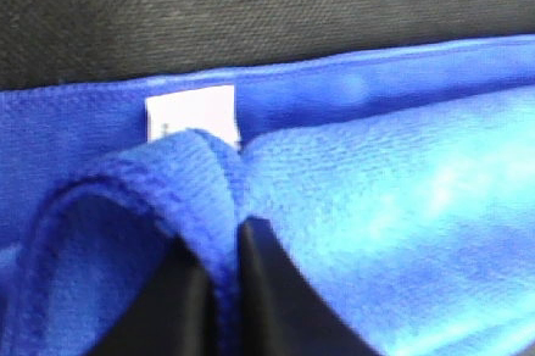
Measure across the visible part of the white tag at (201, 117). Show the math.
Physical size ~ 2.6 cm
Edge pixels: (147, 120), (236, 116)
Apparent size = sqrt((236 - 147)**2 + (120 - 116)**2) = 89 px
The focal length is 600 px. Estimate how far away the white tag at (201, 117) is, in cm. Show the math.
Depth = focal length * physical size / apparent size = 600 * 2.6 / 89 = 17.5 cm
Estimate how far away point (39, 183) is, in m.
0.148
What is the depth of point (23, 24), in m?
0.148
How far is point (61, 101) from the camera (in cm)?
15.1
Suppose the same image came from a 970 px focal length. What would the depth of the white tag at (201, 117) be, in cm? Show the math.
Depth = focal length * physical size / apparent size = 970 * 2.6 / 89 = 28.3 cm
